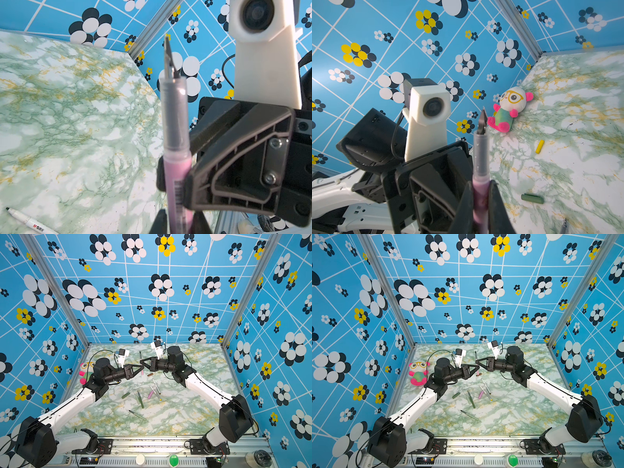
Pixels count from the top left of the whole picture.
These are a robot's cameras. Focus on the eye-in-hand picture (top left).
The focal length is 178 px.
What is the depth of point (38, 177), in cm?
29.7
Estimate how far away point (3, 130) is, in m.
0.297
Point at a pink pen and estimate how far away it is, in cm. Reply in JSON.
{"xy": [177, 177], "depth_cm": 7.0}
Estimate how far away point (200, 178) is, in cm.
7.2
